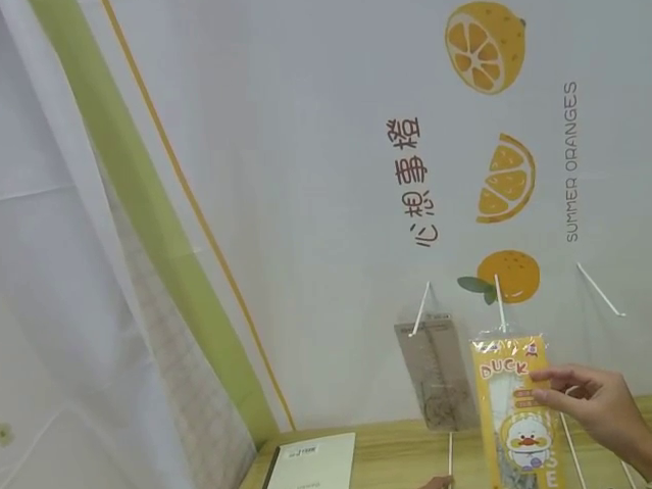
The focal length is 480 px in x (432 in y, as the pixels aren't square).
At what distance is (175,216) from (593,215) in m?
0.553

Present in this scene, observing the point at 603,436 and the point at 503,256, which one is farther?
the point at 503,256

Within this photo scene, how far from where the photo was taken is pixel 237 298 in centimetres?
72.7

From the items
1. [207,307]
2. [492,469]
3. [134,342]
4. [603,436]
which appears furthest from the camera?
[207,307]

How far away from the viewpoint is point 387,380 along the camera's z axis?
83.1 centimetres

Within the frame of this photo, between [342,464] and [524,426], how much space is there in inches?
15.19

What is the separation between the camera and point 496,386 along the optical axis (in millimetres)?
477

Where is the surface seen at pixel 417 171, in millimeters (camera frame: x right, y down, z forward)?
(124, -111, 654)

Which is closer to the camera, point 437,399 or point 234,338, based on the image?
point 437,399

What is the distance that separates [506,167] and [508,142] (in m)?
0.035

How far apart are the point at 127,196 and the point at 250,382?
13.86 inches

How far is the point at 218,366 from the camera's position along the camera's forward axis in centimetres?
76.3

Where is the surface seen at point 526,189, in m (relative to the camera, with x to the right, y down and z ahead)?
(0.269, -0.086, 0.618)

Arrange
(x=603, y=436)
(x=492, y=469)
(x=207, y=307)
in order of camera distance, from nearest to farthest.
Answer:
1. (x=603, y=436)
2. (x=492, y=469)
3. (x=207, y=307)

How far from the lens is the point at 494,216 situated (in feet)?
2.116

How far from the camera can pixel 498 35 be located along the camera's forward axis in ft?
1.819

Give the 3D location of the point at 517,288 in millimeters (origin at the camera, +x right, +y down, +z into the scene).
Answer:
(290, 71, 688)

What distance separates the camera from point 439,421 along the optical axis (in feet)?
2.218

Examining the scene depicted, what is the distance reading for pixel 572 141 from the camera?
58.5 cm

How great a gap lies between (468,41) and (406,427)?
67.1cm

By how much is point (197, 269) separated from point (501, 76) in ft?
1.551

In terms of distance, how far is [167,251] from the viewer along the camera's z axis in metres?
0.672
